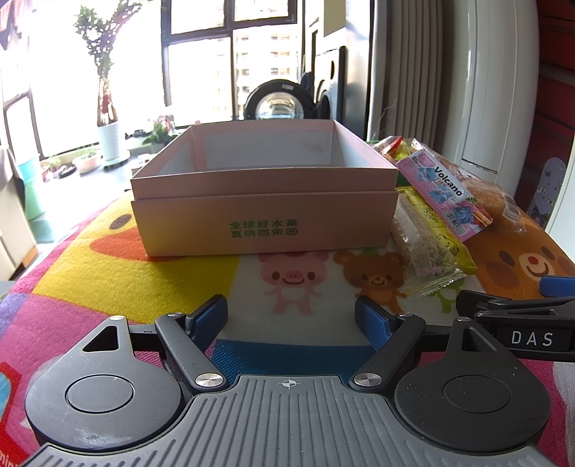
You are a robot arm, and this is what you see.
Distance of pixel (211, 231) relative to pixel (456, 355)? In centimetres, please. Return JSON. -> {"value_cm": 17.6}
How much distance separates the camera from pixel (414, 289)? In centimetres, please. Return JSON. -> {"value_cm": 17.6}
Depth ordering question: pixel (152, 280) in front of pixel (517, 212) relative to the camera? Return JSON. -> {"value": true}
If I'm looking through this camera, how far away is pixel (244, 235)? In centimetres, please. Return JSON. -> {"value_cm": 20.0}
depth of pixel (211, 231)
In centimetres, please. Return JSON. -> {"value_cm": 19.6}
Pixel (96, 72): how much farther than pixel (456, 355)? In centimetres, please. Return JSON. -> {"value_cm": 161.5}
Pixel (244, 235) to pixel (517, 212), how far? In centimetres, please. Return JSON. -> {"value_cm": 28.6}
